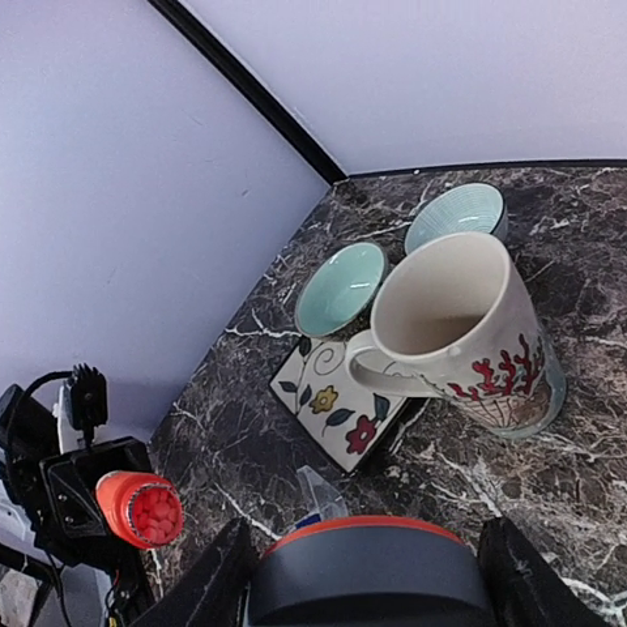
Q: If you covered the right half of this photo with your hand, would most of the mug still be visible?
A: No.
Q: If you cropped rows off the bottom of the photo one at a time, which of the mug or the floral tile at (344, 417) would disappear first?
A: The floral tile.
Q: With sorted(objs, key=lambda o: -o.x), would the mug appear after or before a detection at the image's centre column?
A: Before.
